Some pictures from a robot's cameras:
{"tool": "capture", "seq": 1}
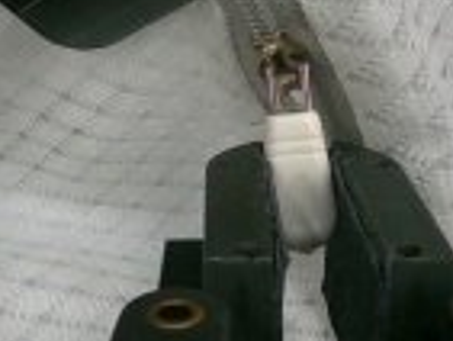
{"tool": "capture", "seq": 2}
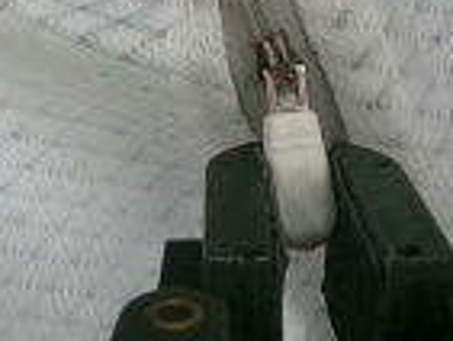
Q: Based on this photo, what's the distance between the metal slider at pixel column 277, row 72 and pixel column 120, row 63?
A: 2.6 centimetres.
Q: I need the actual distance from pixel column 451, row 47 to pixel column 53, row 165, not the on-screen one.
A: 8.6 centimetres.
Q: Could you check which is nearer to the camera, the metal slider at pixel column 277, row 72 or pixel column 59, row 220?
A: The metal slider at pixel column 277, row 72.
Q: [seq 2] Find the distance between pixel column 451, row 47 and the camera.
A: 14.7 centimetres.
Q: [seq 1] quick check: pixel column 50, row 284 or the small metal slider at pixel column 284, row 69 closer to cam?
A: The small metal slider at pixel column 284, row 69.
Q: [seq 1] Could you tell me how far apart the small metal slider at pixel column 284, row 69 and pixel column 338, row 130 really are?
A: 1.3 centimetres.
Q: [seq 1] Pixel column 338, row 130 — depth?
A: 9.7 centimetres.
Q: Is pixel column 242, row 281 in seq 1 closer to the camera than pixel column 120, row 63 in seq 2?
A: Yes.
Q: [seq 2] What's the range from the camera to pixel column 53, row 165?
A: 11.6 centimetres.
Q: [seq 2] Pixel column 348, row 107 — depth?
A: 10.7 centimetres.
